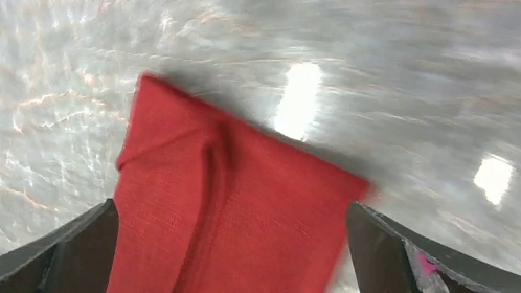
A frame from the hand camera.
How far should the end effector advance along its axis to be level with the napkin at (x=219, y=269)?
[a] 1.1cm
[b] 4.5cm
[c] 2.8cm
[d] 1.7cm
[b] 4.5cm
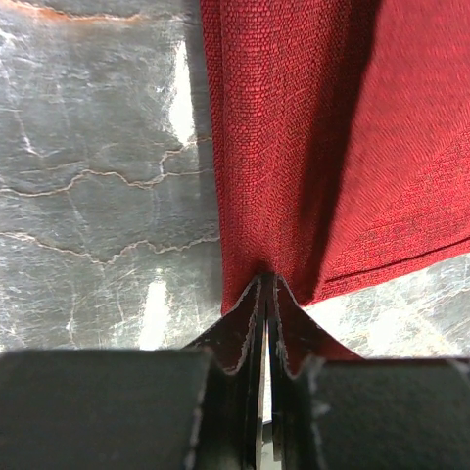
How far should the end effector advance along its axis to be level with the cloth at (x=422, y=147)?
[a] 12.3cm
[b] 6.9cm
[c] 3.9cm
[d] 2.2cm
[c] 3.9cm
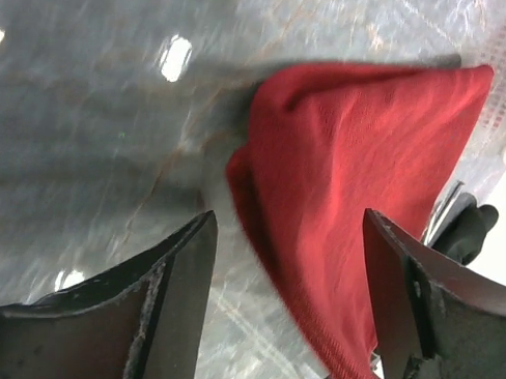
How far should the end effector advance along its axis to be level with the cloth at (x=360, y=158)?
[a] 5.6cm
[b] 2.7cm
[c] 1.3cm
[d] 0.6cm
[a] 5.6cm
